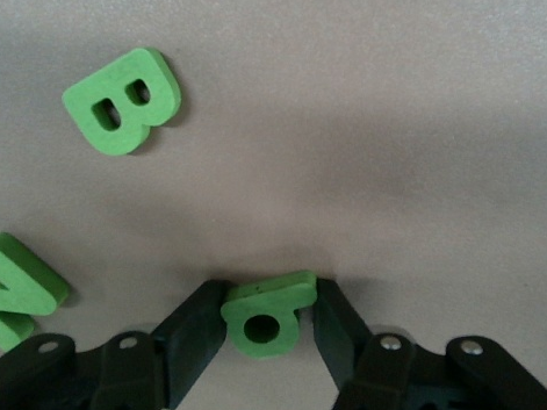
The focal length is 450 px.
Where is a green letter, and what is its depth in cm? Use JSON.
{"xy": [267, 307], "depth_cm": 14.3}
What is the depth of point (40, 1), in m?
0.13
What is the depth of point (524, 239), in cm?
14.6
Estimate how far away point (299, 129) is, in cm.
14.0
